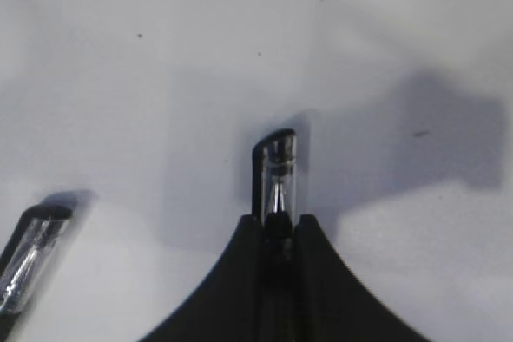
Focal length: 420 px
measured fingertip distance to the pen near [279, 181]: 1.4 cm
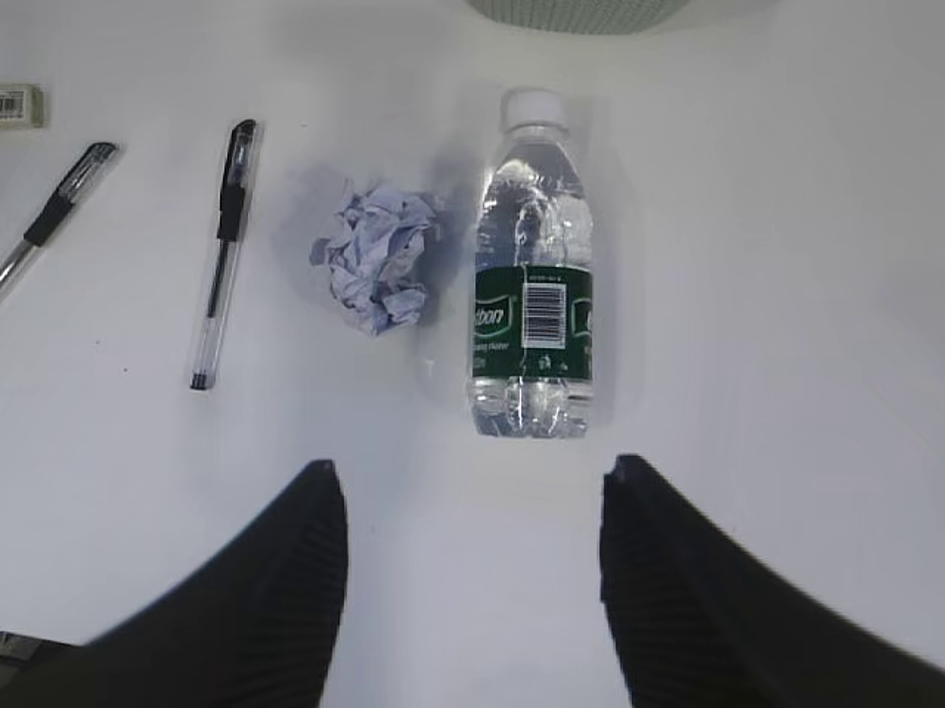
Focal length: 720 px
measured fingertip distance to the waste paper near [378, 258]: 23.3 cm
